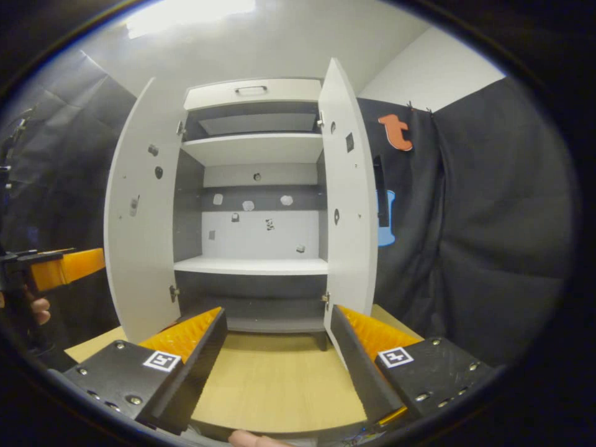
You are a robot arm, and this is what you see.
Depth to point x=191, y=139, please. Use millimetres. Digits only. 575
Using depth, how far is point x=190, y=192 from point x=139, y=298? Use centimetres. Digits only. 48.1
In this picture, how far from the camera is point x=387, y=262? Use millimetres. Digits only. 910
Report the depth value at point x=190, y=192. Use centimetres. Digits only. 65.6
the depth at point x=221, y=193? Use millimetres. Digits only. 792
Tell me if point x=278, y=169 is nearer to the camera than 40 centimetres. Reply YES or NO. NO.
